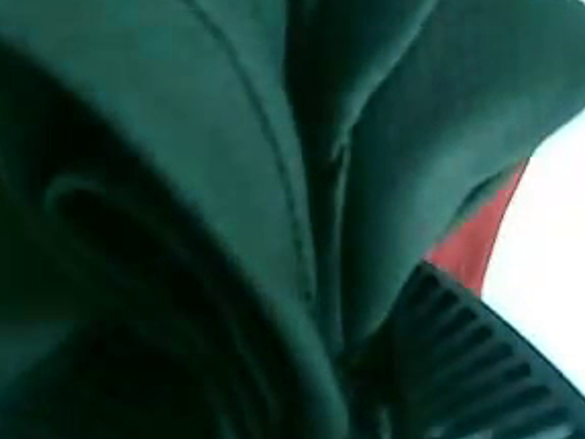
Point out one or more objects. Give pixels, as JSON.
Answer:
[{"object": "red shirt", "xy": [471, 241]}]

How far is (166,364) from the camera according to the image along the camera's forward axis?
0.349 ft

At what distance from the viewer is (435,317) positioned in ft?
0.379

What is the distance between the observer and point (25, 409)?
0.314 ft

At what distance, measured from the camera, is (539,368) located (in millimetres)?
102

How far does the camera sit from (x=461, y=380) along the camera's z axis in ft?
0.334

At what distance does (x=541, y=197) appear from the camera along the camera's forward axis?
232mm
